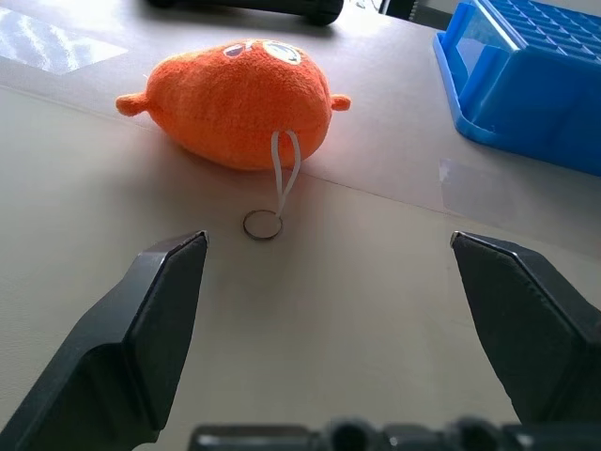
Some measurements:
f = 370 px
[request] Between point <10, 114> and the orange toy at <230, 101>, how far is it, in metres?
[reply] approx. 0.146 m
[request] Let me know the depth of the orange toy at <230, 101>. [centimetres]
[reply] approx. 17.5 cm
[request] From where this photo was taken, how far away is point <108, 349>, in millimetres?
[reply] approx. 58 mm
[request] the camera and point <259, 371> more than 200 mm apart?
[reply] no
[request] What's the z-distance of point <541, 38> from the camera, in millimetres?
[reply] approx. 274 mm
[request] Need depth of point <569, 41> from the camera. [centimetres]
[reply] approx. 28.0 cm
